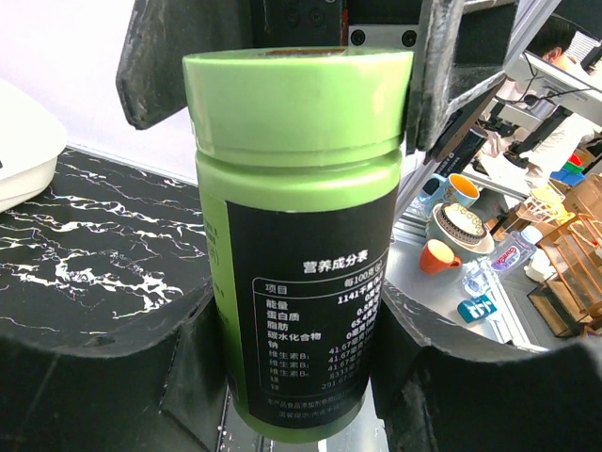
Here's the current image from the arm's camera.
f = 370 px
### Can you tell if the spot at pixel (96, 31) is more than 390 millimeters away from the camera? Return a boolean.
True

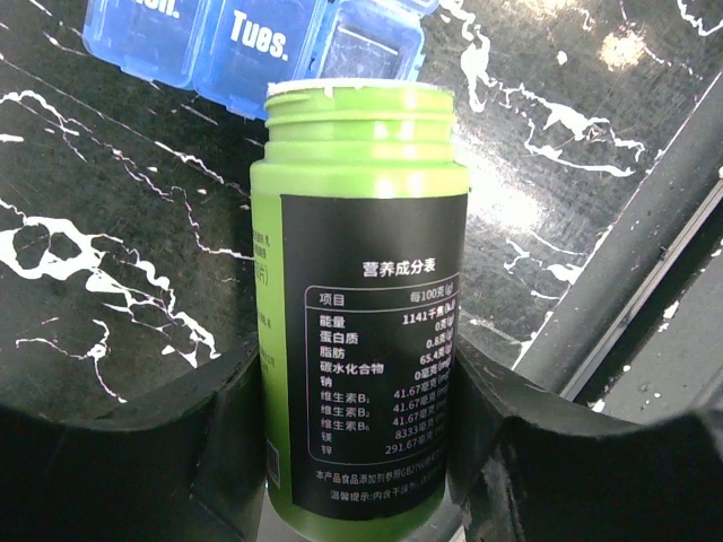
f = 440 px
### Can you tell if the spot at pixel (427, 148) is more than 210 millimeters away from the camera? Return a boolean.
False

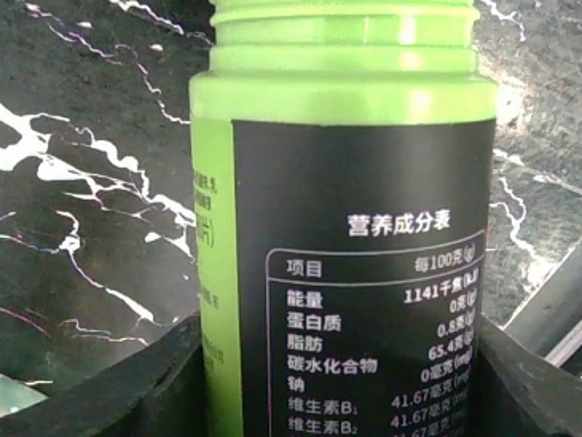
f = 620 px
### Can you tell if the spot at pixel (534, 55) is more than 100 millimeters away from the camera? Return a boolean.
True

